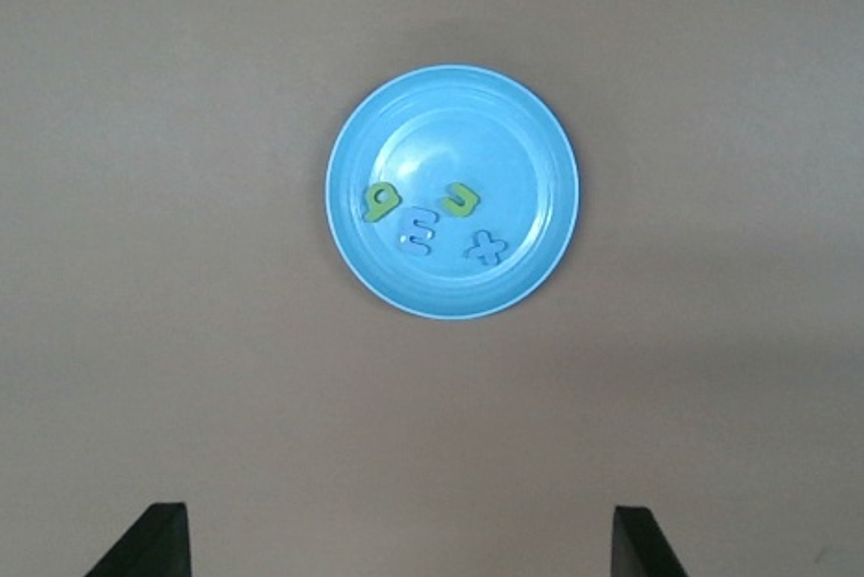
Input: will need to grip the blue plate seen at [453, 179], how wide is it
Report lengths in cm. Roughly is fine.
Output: I'd say 20 cm.
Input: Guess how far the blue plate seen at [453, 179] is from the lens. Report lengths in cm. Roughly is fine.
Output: Roughly 58 cm from the viewpoint.
